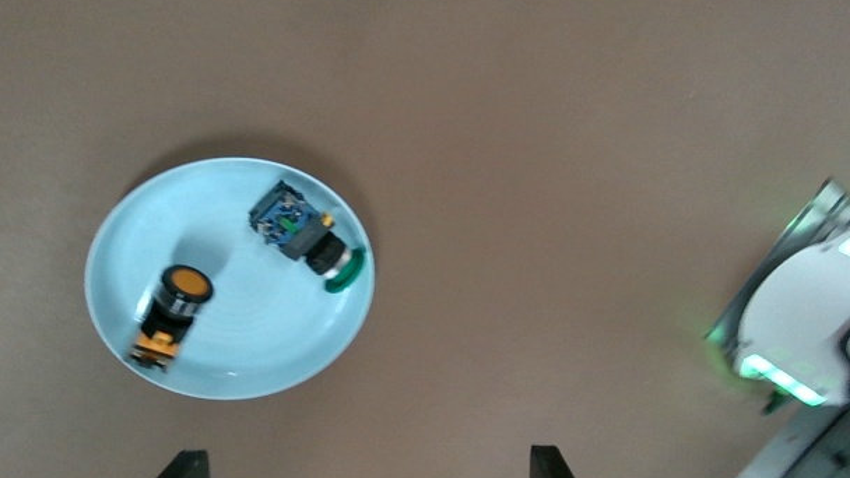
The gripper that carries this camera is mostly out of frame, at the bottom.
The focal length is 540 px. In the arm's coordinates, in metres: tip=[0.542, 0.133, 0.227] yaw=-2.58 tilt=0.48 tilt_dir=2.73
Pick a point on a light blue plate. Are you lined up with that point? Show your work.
Light blue plate: at (270, 330)
Where the gripper would land: (295, 208)
Error right in the picture ≈ -0.027 m
Error up in the picture ≈ -0.107 m
Picture right, in the arm's axes = (cos(yaw), sin(yaw)) = (cos(-2.58), sin(-2.58)) = (-0.846, -0.533)
Picture up, in the arm's axes = (-sin(yaw), cos(yaw)) = (0.533, -0.846)
Move = error right · picture right + error up · picture up = -0.027 · (-0.846, -0.533) + (-0.107) · (0.533, -0.846) = (-0.034, 0.105) m
Target = tip + move = (0.542, 0.133) + (-0.034, 0.105) = (0.508, 0.238) m
Length of the move = √((-0.034)² + 0.105²) = 0.110 m
Lined up (within 0.02 m)? 0.110 ≥ 0.02, so no
